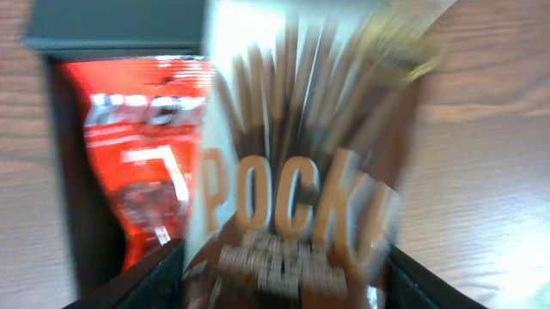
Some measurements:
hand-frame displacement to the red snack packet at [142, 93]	left 3.0 in, up 1.3 in, forward 3.4 in
